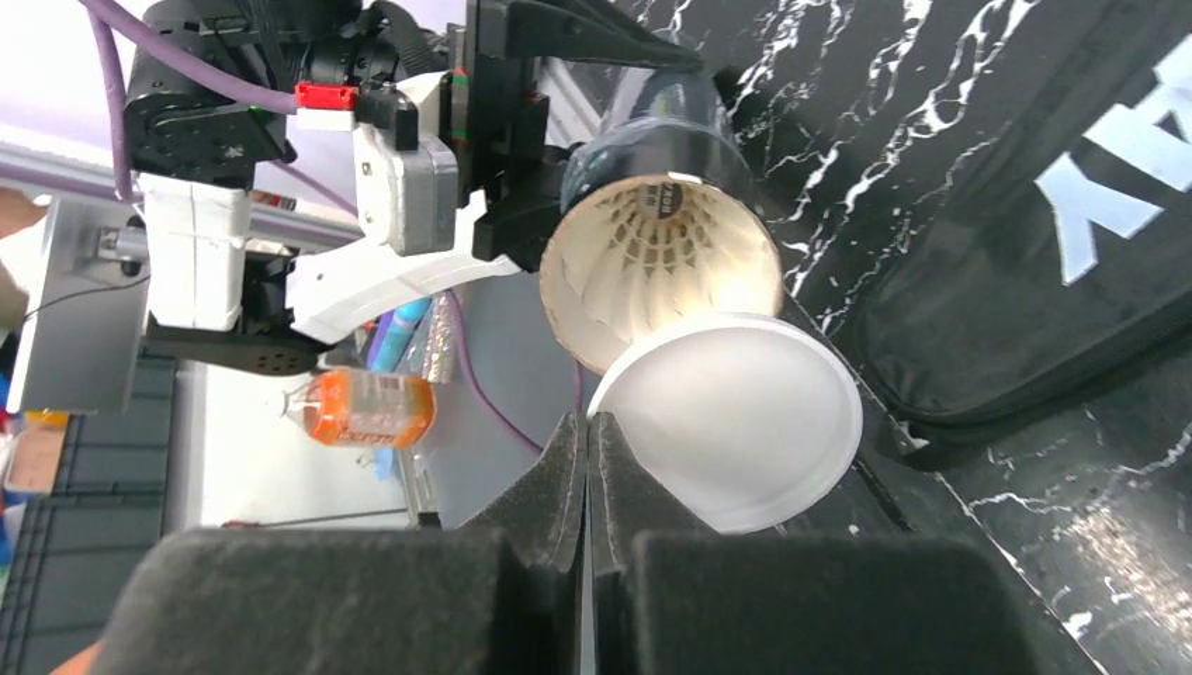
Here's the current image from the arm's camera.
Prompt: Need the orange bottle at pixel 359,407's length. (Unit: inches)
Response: 7.2

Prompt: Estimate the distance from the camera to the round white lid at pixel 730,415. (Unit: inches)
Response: 5.4

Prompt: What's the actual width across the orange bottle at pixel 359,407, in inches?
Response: 3.9

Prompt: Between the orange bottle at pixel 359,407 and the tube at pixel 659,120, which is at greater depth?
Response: orange bottle

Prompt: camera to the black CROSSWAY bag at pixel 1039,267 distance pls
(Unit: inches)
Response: 11.3

